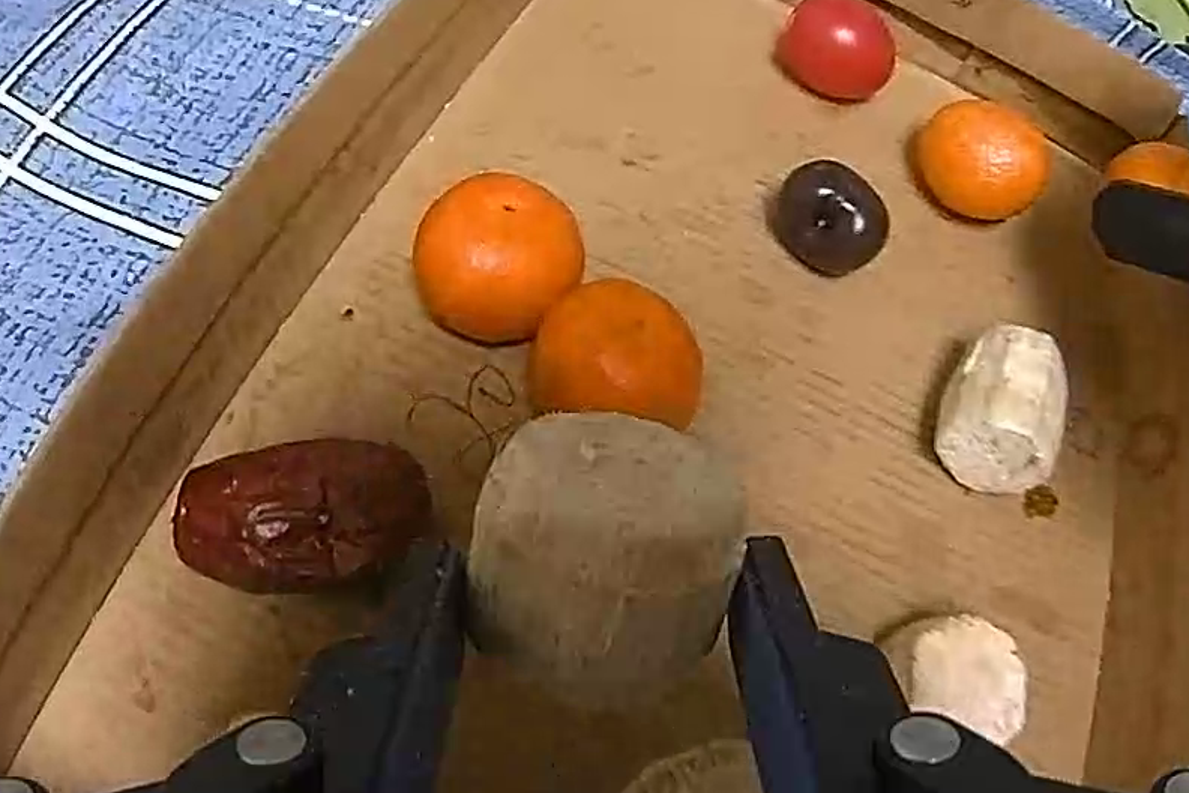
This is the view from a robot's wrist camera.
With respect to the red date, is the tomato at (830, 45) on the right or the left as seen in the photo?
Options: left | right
right

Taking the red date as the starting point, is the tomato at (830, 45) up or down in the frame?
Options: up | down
up

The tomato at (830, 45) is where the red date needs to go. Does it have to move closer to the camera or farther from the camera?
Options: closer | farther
farther

